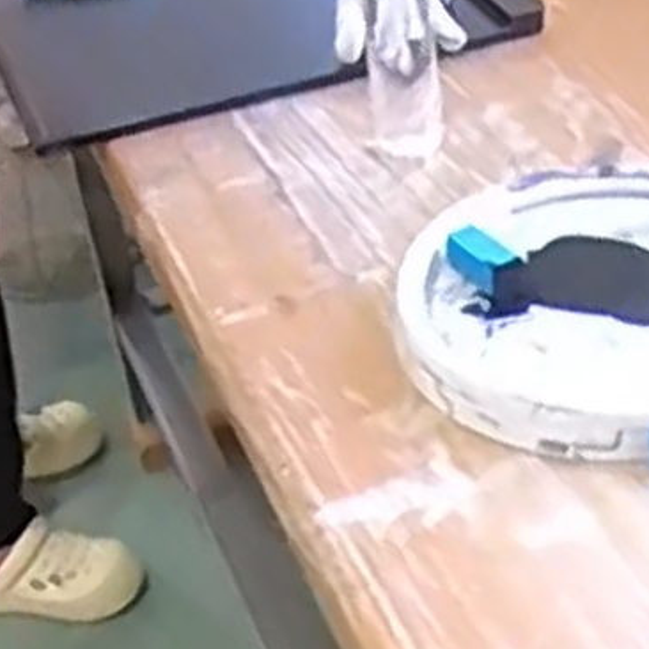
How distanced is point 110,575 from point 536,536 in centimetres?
116.7

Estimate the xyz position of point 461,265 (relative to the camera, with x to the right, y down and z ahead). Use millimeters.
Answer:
(98, -42, 975)

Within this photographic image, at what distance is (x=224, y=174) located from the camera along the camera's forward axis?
3.906ft

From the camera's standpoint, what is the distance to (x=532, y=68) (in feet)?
4.185

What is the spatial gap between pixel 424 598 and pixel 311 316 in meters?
0.295

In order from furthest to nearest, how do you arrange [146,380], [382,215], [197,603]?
[146,380], [197,603], [382,215]

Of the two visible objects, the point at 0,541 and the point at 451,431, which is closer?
the point at 451,431

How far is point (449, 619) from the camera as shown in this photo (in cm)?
75.1

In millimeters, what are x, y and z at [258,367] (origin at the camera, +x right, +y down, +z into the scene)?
(-46, 31, 957)

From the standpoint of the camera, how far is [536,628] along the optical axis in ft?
2.428

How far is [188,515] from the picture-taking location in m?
1.881

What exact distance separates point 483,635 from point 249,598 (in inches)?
39.15

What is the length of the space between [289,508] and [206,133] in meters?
0.492

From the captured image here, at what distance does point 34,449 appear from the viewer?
2093 millimetres

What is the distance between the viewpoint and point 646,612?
2.430 feet

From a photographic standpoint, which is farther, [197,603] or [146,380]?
[146,380]

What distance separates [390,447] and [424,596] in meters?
0.138

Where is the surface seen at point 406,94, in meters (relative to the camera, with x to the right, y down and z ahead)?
(0.070, -0.190, 1.161)

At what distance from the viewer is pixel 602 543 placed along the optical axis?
78.5 centimetres

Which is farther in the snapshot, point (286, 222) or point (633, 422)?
point (286, 222)

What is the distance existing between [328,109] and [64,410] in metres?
1.057

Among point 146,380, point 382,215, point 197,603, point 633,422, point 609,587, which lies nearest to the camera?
point 609,587

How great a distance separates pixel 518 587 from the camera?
0.767m
